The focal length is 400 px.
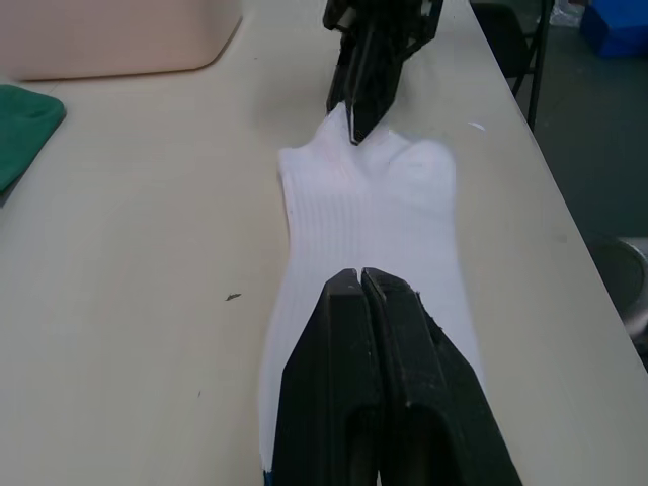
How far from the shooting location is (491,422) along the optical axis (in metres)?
0.06

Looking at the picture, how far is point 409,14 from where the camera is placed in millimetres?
216

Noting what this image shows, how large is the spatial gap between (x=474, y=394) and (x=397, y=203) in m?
0.15

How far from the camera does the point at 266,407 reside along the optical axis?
14.9cm

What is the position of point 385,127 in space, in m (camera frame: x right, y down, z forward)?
(0.039, -0.071, 0.248)

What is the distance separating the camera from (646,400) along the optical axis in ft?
0.45

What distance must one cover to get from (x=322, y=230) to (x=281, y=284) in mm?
34

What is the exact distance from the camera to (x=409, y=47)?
0.23 metres

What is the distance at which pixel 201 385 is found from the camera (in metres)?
0.16

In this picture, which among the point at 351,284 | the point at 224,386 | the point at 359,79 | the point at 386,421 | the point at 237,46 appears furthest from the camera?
the point at 237,46

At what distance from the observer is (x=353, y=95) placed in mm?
213

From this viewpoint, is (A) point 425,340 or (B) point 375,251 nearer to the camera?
(A) point 425,340

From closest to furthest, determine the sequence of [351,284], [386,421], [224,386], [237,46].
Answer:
[386,421] → [351,284] → [224,386] → [237,46]

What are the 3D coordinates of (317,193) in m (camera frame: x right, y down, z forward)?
(-0.003, -0.026, 0.215)

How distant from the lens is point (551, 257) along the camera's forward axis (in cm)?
18.3

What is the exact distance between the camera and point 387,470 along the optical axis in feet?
0.20

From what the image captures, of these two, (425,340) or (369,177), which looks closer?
(425,340)

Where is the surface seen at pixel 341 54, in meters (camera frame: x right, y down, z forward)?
(0.011, -0.114, 0.242)

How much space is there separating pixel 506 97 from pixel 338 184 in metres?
0.15

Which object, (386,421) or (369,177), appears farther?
(369,177)

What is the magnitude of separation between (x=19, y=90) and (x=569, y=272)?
403mm

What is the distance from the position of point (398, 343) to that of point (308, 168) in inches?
6.77

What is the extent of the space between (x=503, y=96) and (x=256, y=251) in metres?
0.21
